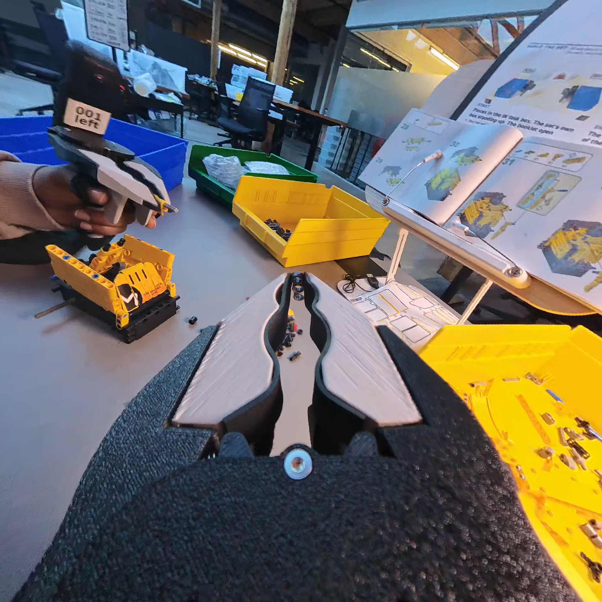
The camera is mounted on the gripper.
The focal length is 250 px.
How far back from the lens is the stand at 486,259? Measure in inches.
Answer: 11.0 in, roughly.
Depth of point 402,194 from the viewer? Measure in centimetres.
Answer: Close to 37.5 cm.
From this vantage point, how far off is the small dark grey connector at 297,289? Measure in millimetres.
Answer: I'd estimate 139 mm.
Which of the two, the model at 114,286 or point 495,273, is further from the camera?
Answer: It's point 495,273.
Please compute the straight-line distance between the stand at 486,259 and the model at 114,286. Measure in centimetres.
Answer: approx 37.8 cm
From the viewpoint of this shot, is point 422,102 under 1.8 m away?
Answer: No
